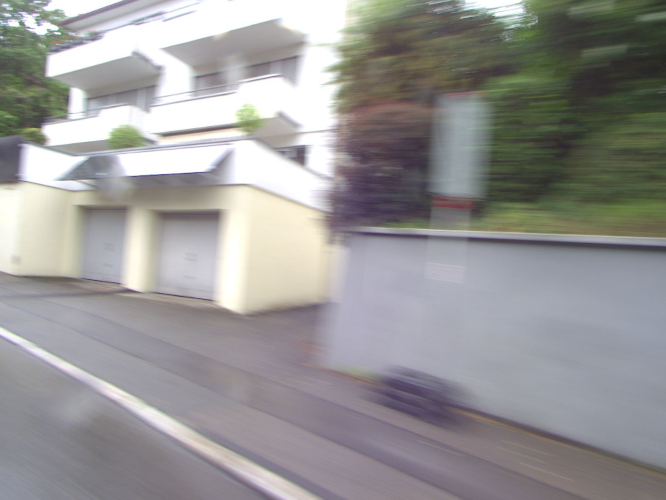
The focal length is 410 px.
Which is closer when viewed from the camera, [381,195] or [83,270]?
[381,195]

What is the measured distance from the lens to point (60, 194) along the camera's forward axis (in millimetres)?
11251

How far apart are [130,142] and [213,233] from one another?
457 cm

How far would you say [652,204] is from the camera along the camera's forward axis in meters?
4.10

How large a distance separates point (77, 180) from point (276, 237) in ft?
21.9

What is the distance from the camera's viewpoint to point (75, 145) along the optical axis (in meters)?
15.5

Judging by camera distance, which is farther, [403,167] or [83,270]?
[83,270]

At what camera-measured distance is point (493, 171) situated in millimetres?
4986

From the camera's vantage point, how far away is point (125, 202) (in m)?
10.4

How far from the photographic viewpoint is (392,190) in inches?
214

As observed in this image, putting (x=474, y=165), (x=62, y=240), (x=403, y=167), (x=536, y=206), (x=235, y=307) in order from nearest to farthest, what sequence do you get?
(x=474, y=165) → (x=536, y=206) → (x=403, y=167) → (x=235, y=307) → (x=62, y=240)

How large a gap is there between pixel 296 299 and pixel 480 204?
255 inches

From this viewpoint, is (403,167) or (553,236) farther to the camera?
(403,167)

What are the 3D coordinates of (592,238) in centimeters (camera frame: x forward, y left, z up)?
(410, -252, 11)

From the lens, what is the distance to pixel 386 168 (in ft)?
16.9

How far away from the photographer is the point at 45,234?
35.7ft

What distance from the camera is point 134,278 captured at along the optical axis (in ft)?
33.1

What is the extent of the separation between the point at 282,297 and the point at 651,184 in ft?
24.7

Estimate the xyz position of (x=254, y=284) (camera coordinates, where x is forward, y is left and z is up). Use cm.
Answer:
(906, 176, -74)

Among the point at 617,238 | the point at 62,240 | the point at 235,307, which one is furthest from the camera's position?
the point at 62,240

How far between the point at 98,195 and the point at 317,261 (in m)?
6.21

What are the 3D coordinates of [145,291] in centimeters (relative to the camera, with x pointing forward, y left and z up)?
(1003, 469, -98)

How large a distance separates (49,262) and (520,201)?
11752 mm
